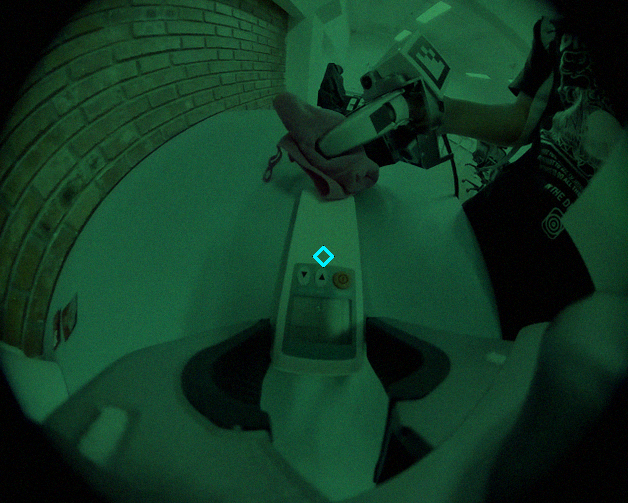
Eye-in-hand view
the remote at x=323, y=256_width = 2.3 inches
